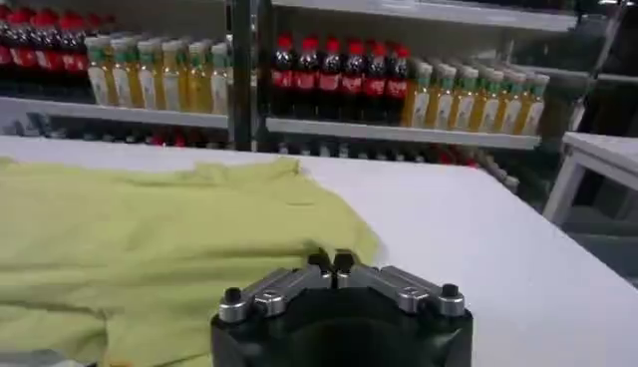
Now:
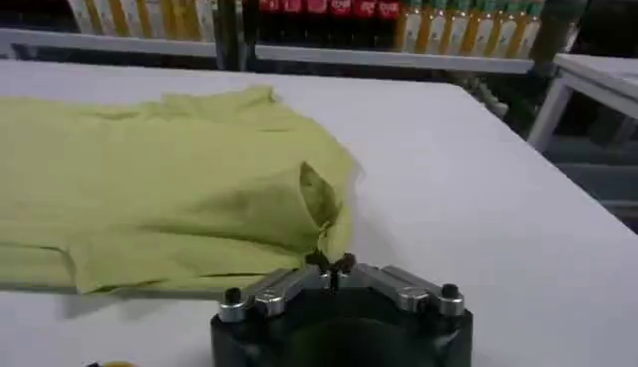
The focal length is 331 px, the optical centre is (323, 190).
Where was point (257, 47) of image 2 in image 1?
[268, 120]
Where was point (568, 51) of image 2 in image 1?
[576, 130]
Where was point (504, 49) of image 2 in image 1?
[511, 126]
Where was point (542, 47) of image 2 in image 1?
[548, 125]
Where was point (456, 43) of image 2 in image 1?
[463, 120]
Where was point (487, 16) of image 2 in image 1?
[493, 96]
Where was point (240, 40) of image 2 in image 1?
[253, 114]
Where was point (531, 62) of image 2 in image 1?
[538, 138]
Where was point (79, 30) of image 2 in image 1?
[95, 101]
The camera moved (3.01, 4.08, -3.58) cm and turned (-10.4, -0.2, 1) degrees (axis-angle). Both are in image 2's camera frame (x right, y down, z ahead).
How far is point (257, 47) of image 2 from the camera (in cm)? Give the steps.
Match in image 1: (268, 120)
Lens distortion: small
Without the rotation = (268, 120) rotated by (10.4, 0.2, -1) degrees = (264, 55)
Shift in y = 55 - 47 = 8 px, too small to triangulate
Depth by eye ≈ 98.4 cm
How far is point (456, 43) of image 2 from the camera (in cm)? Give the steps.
Match in image 1: (463, 120)
Lens distortion: small
Without the rotation = (463, 120) rotated by (10.4, 0.2, -1) degrees = (471, 51)
Shift in x = 471 - 456 = 15 px
Pixels from centre = 471 - 323 = 148 px
Depth = (focal length × move right - pixels from centre × move ahead) / shift = (331 × 3.01 - 148 × (-3.58)) / 15 = (996.31 - (-529.84)) / 15 = 1526.15 / 15 = 101.7 cm
